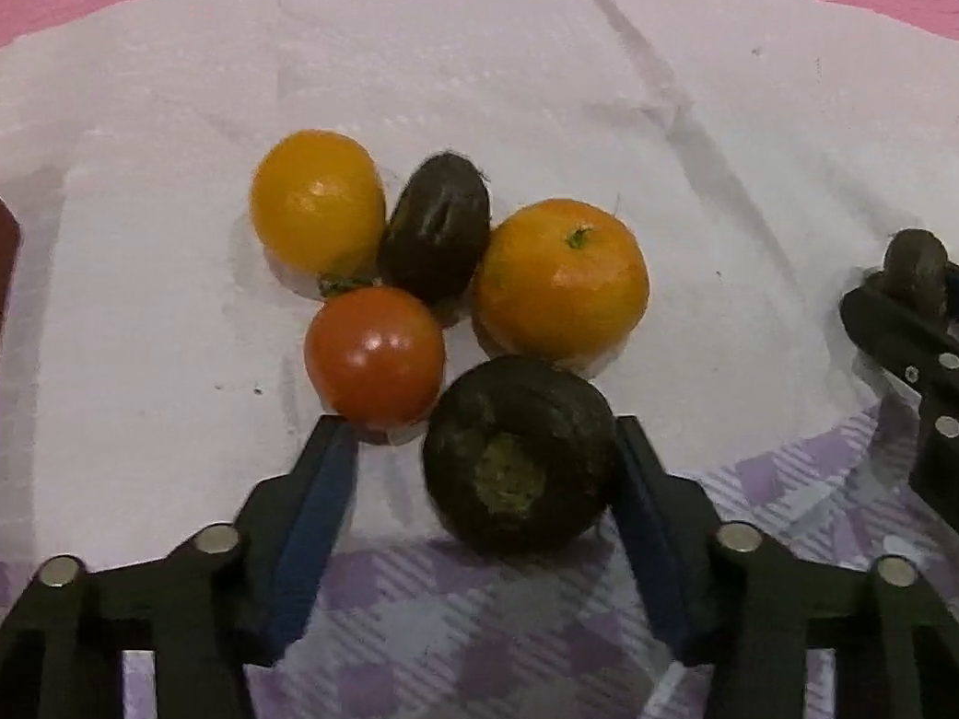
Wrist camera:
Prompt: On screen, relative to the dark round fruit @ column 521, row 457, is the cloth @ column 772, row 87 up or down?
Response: up

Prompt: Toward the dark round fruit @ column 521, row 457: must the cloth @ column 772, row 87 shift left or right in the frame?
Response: left

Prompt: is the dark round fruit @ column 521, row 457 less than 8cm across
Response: yes

